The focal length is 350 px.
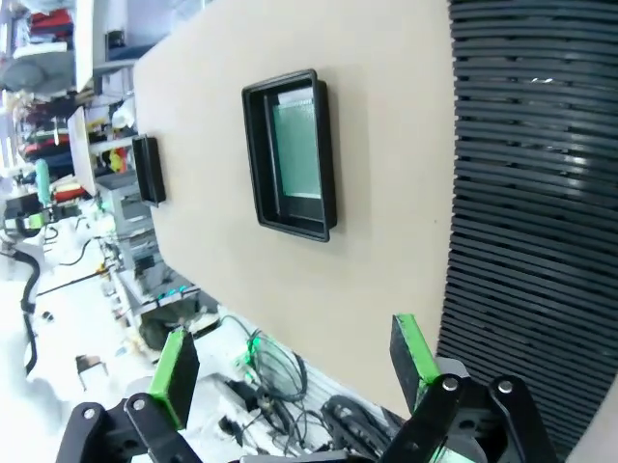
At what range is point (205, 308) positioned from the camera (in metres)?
3.114

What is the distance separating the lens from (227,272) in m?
0.672

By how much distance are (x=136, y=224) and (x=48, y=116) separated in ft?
7.833

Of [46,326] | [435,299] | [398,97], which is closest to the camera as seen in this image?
[398,97]

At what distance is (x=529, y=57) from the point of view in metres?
0.189

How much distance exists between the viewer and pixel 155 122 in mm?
758

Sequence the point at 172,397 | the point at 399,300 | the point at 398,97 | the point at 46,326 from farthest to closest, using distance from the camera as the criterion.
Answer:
the point at 46,326, the point at 399,300, the point at 398,97, the point at 172,397

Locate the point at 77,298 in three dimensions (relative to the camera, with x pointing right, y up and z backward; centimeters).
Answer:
(-171.1, -44.3, -215.2)

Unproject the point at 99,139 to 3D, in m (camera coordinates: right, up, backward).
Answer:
(-1.698, 0.801, -2.393)

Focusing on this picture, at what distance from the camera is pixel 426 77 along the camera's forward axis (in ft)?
0.900

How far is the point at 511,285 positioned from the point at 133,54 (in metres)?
2.717

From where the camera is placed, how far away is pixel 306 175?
16.64 inches

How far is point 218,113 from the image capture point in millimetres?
535

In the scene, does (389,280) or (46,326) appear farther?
(46,326)

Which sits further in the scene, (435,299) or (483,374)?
(435,299)

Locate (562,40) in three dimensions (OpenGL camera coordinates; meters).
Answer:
(0.173, 0.136, -0.166)

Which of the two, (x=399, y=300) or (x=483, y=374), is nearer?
(x=483, y=374)

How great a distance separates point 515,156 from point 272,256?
1.263 ft

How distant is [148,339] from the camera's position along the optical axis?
9.069ft

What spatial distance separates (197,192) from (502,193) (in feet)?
1.886

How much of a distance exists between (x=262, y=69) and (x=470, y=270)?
0.358m

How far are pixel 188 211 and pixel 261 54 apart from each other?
0.421 m

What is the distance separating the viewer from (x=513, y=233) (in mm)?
240
